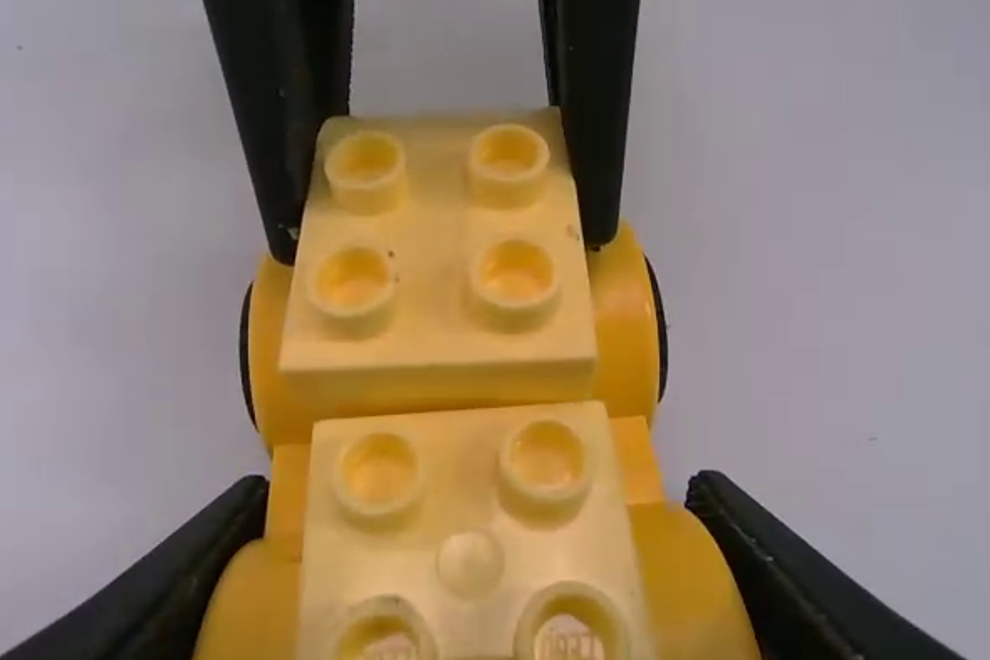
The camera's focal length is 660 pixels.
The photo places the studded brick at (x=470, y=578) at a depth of 5.9 centimetres.
